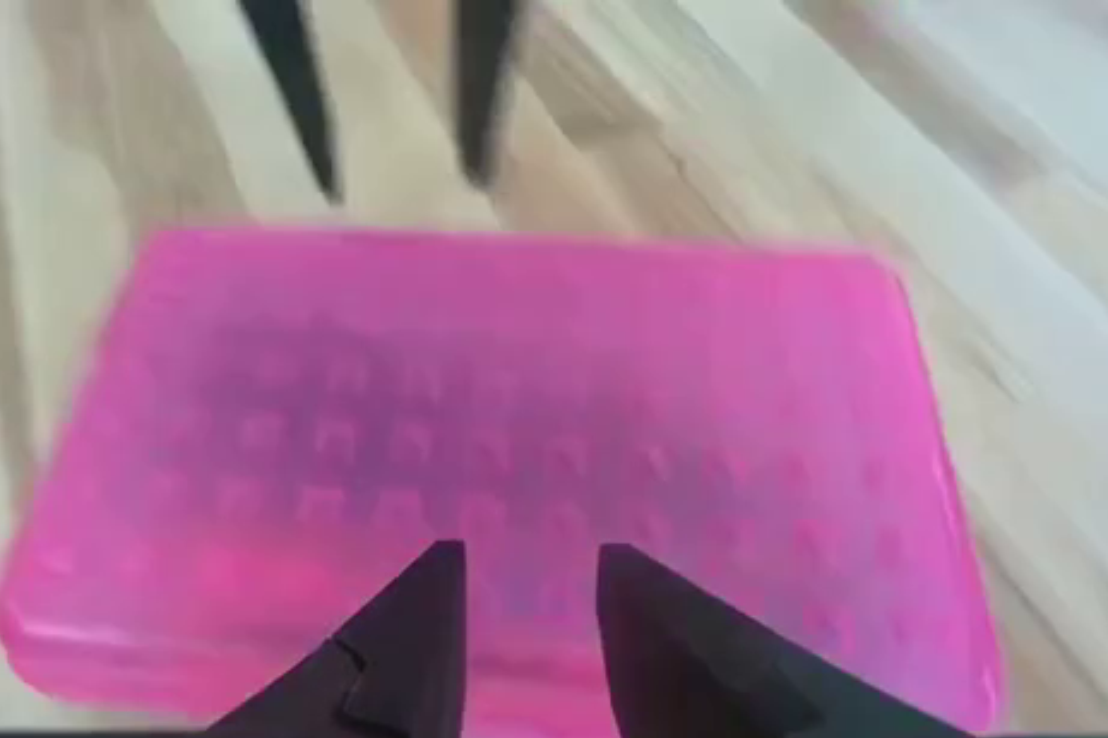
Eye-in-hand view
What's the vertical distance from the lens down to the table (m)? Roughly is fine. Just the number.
0.21
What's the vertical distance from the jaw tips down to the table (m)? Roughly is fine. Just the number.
0.11
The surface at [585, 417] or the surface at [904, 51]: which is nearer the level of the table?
surface at [904, 51]
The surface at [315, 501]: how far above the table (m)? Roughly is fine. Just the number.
0.08
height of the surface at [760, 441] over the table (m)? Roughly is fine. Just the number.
0.08
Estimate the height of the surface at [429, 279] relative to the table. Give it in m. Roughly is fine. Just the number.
0.07
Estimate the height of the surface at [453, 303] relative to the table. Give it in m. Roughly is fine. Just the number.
0.08
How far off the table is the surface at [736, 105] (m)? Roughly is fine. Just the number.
0.00
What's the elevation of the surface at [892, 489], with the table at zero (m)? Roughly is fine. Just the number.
0.07
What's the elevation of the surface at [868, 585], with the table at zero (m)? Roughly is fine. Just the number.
0.07
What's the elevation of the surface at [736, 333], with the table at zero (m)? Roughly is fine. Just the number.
0.07
